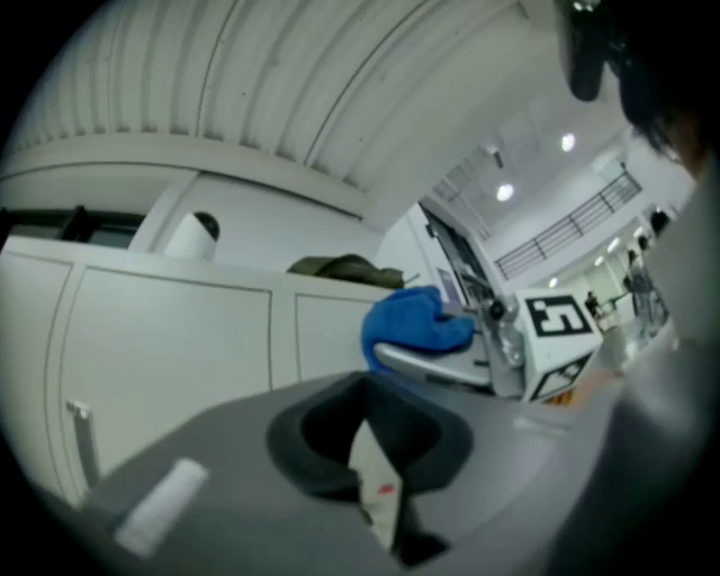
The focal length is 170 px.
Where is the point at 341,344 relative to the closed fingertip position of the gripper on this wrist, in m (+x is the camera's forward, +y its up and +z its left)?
(0.106, -0.021, 0.034)

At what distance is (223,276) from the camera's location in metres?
0.167

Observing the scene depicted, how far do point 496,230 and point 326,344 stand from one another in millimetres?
6549

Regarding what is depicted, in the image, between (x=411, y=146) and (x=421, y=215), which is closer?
(x=411, y=146)

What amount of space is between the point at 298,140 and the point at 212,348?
1.226 metres

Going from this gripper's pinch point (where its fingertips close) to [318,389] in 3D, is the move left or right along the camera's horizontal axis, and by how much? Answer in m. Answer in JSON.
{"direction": "left", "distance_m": 0.030}

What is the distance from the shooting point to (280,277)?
0.210 m

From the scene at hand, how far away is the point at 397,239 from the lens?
1.454 m

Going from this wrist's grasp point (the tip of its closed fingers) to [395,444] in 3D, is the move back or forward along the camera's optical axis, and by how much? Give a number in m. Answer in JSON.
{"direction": "back", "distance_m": 0.041}

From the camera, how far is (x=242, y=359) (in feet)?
0.475

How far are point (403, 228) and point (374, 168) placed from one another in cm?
69.8

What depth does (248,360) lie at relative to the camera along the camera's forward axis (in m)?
0.148

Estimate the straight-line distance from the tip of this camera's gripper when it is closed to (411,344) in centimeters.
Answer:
3.5

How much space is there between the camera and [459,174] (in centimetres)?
341.6

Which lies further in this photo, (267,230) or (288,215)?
(288,215)

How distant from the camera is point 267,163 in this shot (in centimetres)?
80.8

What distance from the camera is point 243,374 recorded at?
139 mm

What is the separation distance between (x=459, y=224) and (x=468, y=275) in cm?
215.1

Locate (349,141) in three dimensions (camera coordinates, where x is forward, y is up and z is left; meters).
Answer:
(0.891, 0.947, 0.078)

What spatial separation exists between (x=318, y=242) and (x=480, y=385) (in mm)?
942

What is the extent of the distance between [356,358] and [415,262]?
1.348 meters

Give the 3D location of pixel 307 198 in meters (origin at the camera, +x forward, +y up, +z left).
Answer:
(1.046, 0.608, 0.364)

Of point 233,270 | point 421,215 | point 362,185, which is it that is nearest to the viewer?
point 233,270

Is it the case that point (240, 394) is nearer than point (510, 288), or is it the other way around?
point (240, 394)

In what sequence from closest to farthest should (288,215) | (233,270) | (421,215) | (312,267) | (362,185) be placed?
(233,270) → (312,267) → (288,215) → (362,185) → (421,215)

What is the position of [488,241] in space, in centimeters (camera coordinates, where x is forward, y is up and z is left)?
(481.0, 157.2, -426.1)

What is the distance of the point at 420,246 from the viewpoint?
1.648 meters
